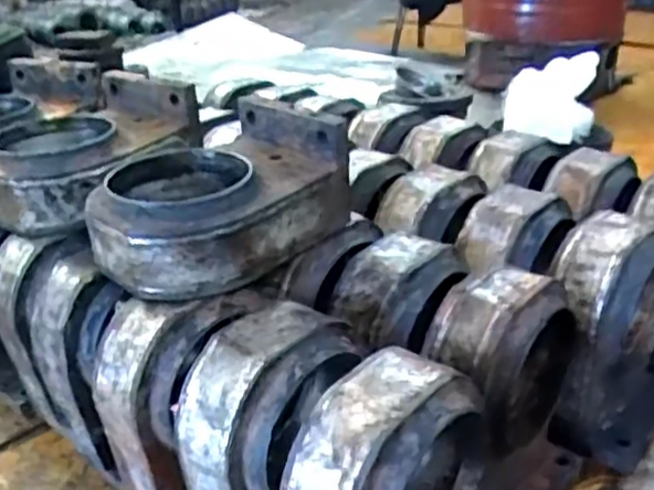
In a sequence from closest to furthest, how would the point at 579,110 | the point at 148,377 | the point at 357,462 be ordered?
the point at 357,462 → the point at 148,377 → the point at 579,110

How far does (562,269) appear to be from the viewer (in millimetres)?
986

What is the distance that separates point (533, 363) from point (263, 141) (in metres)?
0.498

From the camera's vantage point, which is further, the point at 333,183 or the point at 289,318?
the point at 333,183

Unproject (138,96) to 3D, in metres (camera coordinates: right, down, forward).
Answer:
(-0.315, -0.248, 1.209)

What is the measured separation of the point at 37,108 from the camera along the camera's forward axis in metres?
1.277

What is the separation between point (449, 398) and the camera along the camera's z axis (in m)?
0.704

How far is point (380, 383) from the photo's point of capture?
693mm

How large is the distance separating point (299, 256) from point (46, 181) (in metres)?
0.366

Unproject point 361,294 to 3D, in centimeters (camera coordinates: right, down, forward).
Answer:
(4.4, 6.2, 91.6)

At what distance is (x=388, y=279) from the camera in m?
0.918

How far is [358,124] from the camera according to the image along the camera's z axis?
65.15 inches

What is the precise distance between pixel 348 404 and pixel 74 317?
40.3 cm

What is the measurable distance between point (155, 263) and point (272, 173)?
22.2 cm

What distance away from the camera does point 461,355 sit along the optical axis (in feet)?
2.685

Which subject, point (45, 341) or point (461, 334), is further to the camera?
point (45, 341)

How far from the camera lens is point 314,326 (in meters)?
0.790

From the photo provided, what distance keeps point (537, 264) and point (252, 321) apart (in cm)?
50.9

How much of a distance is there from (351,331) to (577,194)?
2.043 ft

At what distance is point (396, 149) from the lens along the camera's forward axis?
168.2cm

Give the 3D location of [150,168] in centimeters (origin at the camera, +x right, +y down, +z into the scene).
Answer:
(-24.2, -10.6, 99.5)

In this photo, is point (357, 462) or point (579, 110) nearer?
point (357, 462)

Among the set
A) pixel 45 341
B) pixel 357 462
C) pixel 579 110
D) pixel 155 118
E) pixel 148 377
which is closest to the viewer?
pixel 357 462
